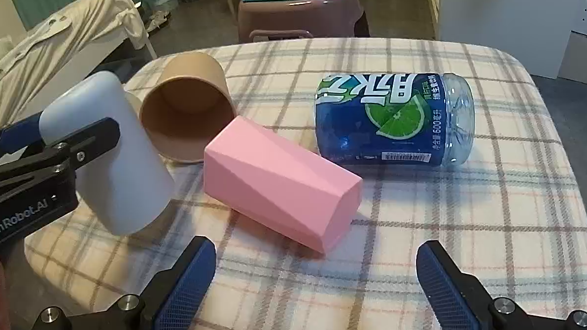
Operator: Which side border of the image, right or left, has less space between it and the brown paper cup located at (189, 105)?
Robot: Left
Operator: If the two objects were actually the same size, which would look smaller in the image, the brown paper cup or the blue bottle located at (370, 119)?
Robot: The brown paper cup
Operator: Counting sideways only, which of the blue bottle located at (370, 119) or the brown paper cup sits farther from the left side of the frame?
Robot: The blue bottle
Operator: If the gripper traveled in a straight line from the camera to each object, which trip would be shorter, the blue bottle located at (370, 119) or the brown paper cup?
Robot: The blue bottle
